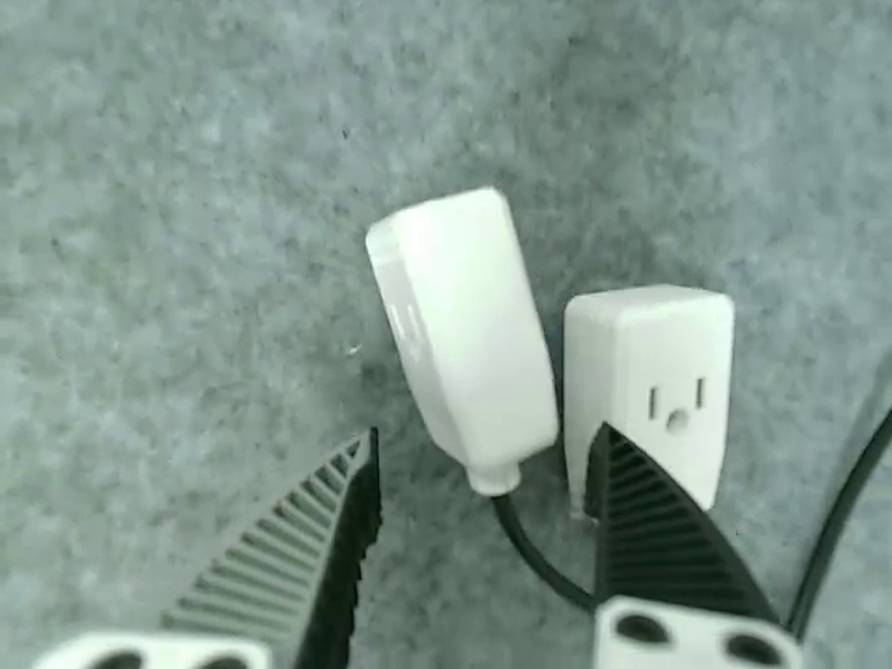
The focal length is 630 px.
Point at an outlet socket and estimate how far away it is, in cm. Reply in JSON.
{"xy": [657, 382], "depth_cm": 12.8}
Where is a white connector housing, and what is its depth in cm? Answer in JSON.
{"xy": [460, 328], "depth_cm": 11.4}
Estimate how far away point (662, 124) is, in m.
0.149
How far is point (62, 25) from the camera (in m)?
0.117
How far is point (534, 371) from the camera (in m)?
0.119
